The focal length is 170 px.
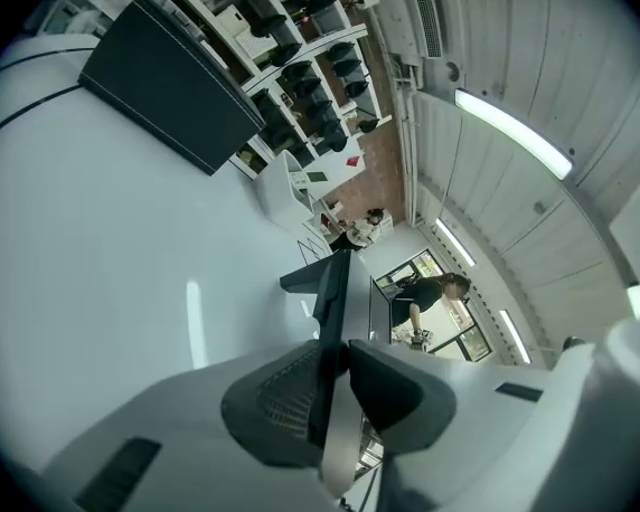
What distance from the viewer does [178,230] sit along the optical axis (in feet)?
0.427

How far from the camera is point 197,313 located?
11.2 cm

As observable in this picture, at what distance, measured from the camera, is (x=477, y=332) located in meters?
3.103

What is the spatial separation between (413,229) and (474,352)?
152.58 inches

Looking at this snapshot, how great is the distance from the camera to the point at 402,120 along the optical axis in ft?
6.732

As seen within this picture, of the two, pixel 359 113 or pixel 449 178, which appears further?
pixel 449 178

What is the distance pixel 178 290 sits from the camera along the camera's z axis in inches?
4.24

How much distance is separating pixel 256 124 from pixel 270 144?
1.711 m

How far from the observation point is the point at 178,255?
12.1 cm

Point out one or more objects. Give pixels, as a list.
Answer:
- handset [336, 285]

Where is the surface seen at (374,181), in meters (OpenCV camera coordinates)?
(1.145, -1.605, 3.319)

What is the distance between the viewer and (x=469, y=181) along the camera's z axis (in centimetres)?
197.6

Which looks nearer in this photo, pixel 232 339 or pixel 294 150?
pixel 232 339

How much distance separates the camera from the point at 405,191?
12.320 feet

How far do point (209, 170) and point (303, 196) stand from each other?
21.0 cm

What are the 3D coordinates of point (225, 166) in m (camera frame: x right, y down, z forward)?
(-0.168, -0.157, 0.258)

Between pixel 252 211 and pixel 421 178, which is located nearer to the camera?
pixel 252 211

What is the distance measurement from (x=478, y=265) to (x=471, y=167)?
7.340 ft
